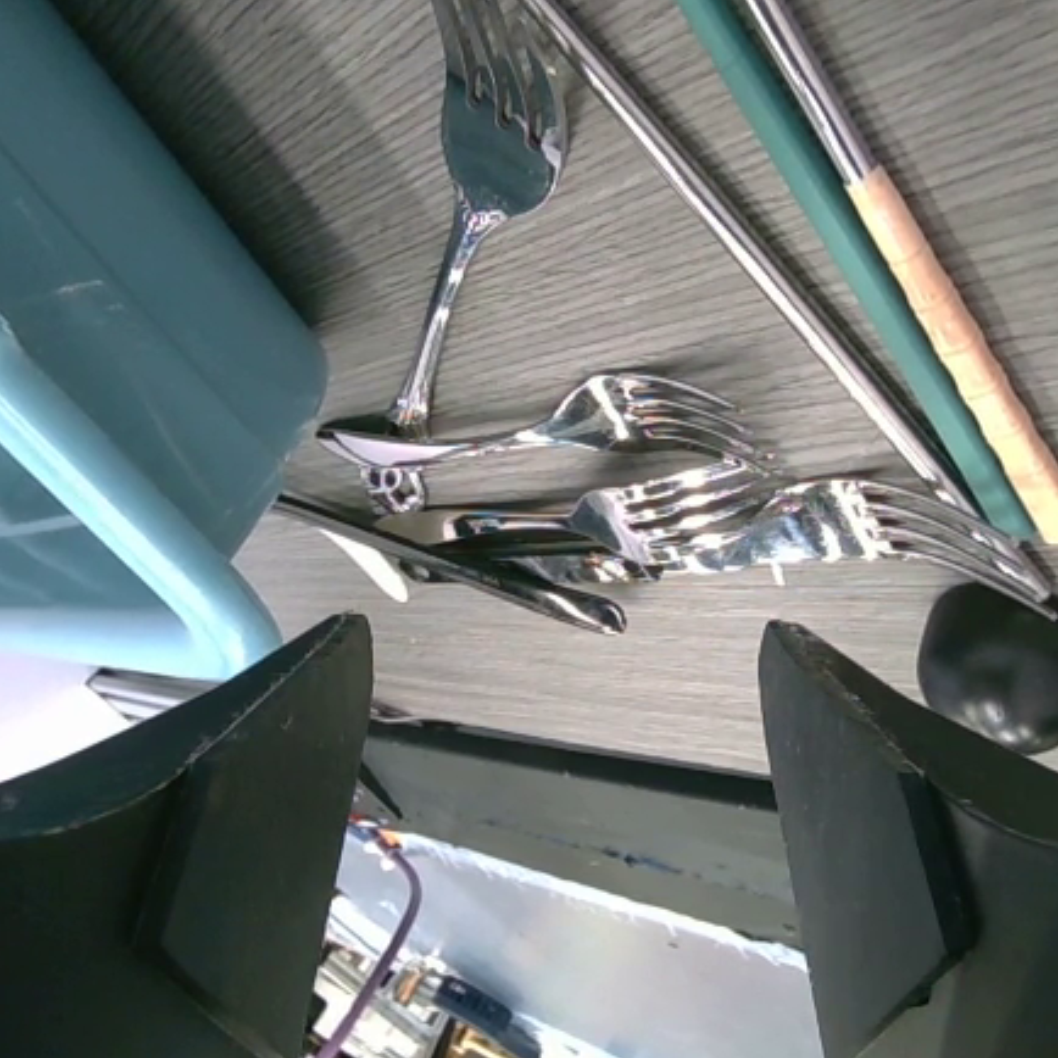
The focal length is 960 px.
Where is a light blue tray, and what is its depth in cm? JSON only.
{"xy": [57, 388], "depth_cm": 15.9}
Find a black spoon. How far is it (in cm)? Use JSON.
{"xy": [1022, 676], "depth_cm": 19.4}
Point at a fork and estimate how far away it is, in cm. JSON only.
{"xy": [503, 113], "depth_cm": 17.8}
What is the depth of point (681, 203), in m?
0.175
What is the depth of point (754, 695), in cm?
28.6
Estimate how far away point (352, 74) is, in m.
0.191
